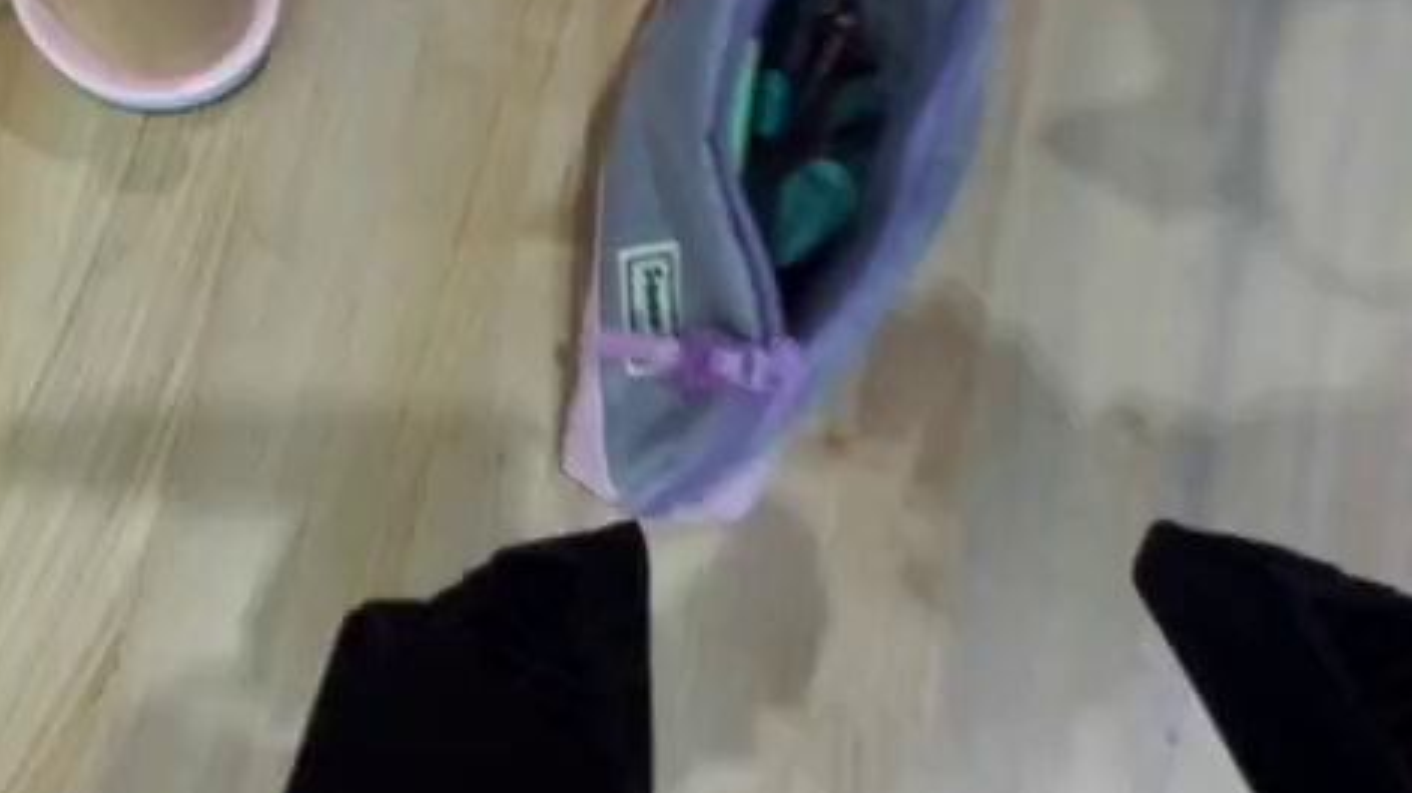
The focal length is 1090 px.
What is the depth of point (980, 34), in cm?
32.8
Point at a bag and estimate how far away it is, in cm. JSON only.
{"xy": [686, 316], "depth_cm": 32.7}
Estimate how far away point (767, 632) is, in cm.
39.4
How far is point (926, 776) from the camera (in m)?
0.404
